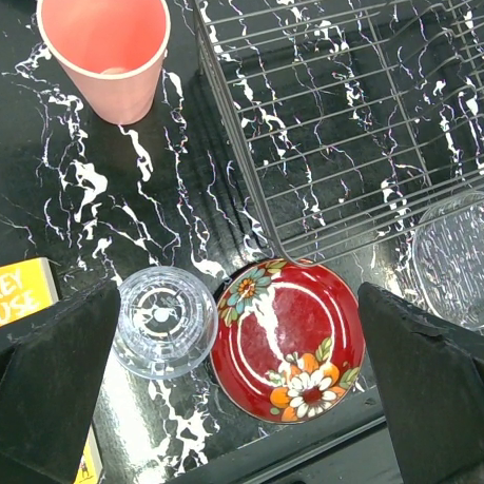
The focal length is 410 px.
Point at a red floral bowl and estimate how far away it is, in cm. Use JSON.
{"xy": [289, 349], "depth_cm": 40.7}
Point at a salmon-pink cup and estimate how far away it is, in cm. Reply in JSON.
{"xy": [103, 25], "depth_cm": 33.4}
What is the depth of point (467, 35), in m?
0.50
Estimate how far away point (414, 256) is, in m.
0.45
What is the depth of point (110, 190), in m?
0.39
